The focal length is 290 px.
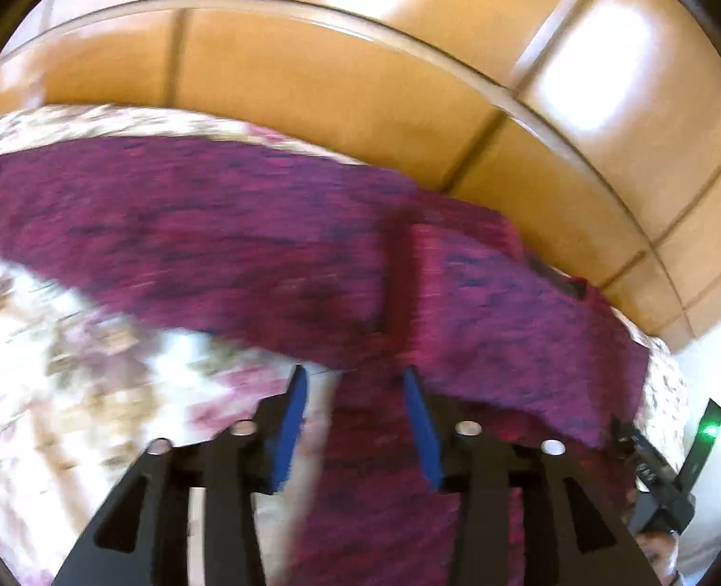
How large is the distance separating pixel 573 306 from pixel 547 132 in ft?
0.741

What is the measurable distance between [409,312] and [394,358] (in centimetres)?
2.5

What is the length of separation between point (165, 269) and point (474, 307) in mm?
167

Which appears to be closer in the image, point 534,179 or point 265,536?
point 265,536

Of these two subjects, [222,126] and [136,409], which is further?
[222,126]

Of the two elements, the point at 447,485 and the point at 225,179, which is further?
the point at 225,179

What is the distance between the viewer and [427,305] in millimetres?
146

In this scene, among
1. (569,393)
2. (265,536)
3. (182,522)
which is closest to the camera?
(182,522)

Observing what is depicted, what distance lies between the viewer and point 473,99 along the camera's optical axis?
25.6 cm

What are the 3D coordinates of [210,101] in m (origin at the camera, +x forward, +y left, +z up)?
(0.277, 0.189, 0.246)

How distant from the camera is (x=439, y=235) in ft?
0.554

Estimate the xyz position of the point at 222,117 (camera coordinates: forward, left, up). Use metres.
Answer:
(0.292, 0.173, 0.225)

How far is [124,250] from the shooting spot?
12.3cm

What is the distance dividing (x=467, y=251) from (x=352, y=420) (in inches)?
4.60

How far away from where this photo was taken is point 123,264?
4.72 inches

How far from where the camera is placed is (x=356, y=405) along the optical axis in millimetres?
138

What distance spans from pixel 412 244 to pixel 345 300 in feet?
0.171

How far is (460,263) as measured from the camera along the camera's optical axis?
162 millimetres

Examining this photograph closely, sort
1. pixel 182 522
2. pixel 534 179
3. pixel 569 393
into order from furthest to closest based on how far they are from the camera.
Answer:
pixel 534 179
pixel 569 393
pixel 182 522

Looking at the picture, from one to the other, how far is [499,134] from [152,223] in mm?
353

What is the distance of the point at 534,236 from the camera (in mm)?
385

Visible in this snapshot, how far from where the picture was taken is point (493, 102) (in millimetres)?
253

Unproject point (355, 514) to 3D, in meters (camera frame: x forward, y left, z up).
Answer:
(0.105, 0.002, -0.100)
